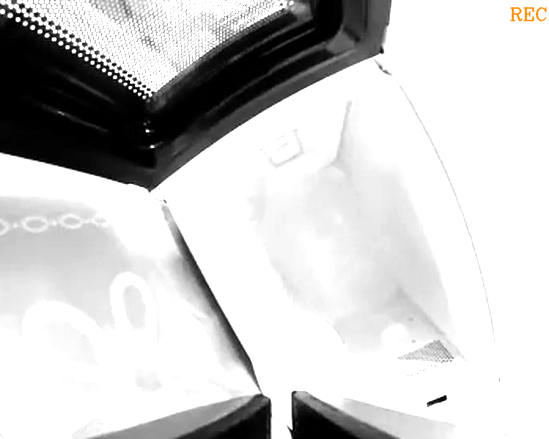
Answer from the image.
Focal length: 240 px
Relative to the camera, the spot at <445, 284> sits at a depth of 0.180m.
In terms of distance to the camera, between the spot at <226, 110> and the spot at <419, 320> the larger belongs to the spot at <419, 320>.
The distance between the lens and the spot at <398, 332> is 0.282m.
